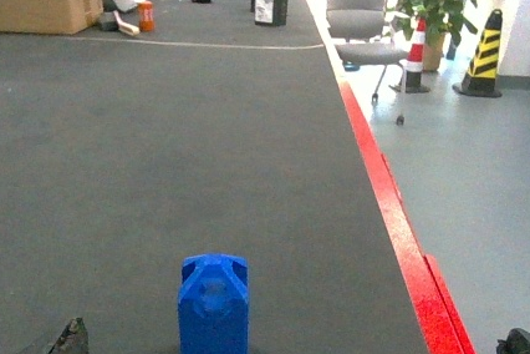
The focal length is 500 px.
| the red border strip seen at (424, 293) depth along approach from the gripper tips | 0.287 metres. |
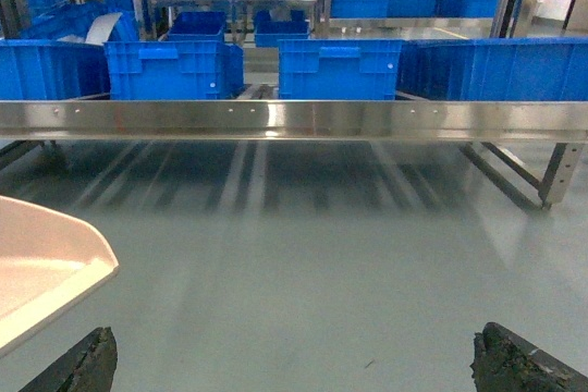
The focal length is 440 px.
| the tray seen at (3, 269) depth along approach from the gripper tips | 0.172 metres. |
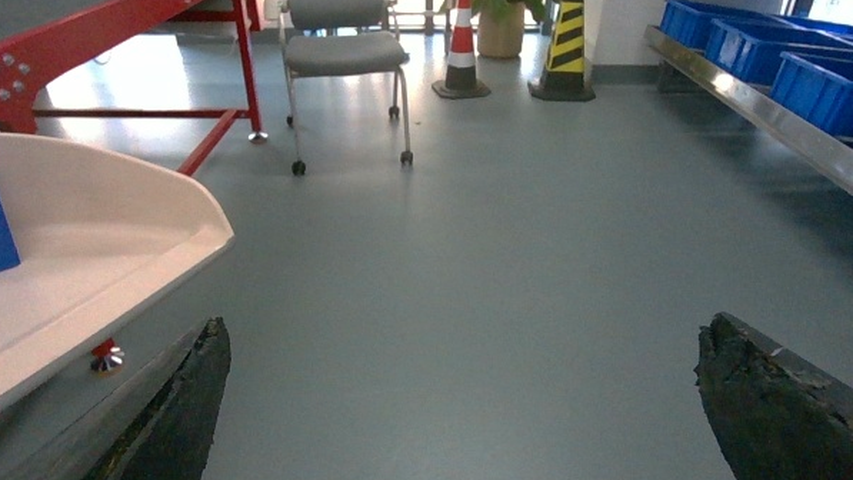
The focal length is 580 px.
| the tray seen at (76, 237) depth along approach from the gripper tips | 0.181 metres. |
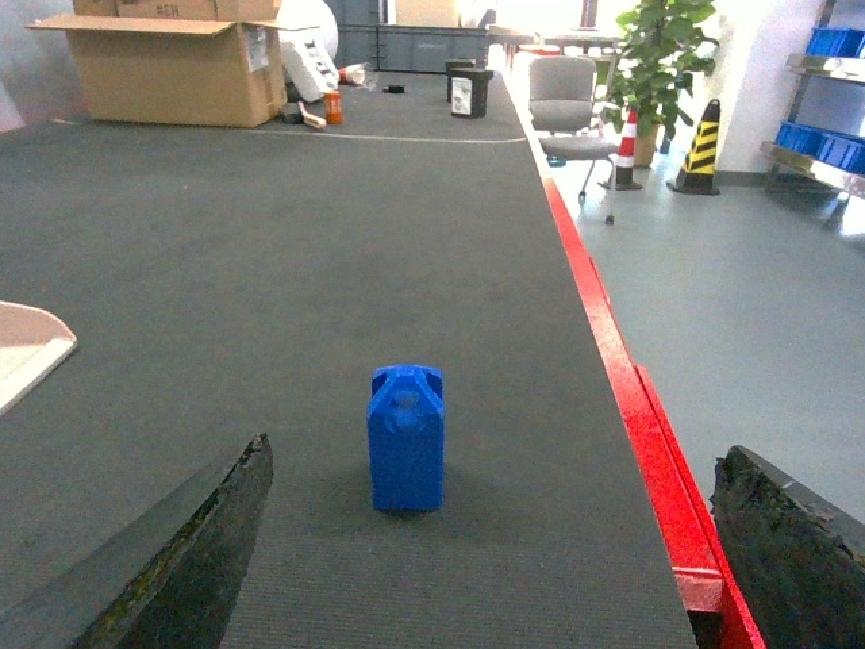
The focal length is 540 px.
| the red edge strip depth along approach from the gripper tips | 0.355 metres. |
